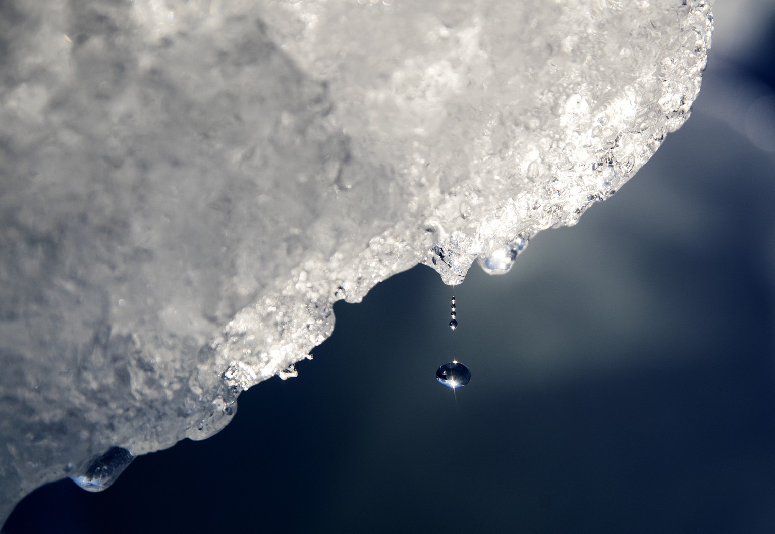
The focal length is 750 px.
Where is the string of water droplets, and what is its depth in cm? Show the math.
Location: (454, 367)
Opposite edges: (452, 295), (453, 388)
Span in pixels = √((453 − 452)² + (388 − 295)²) = 93 px
Real span ≈ 1.5 cm
Depth = focal length × real span ÷ span in pixels = 750 × 1.5 ÷ 93 = 12.1 cm
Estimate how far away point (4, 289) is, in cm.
8.8
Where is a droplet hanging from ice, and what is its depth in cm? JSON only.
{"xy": [105, 470], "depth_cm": 9.6}
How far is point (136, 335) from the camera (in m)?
0.09
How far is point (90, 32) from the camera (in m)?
0.09
